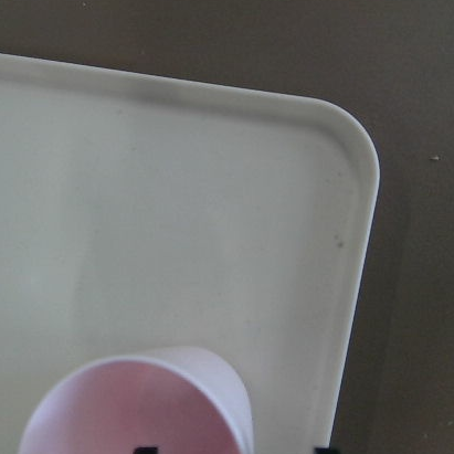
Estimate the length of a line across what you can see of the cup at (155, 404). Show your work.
Physical span ≈ 8.9 cm
Edge pixels: (40, 404), (249, 404)
Apparent span = 249 − 40 = 209 px
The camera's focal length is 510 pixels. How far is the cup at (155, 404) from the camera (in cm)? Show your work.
Distance from the camera = focal length × physical span / apparent span = 510 × 8.9 / 209 = 21.7 cm
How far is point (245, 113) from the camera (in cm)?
24.4
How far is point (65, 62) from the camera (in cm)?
27.2
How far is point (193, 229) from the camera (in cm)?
24.4
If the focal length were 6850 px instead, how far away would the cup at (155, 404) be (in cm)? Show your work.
Distance from the camera = focal length × physical span / apparent span = 6850 × 8.9 / 209 = 291.7 cm
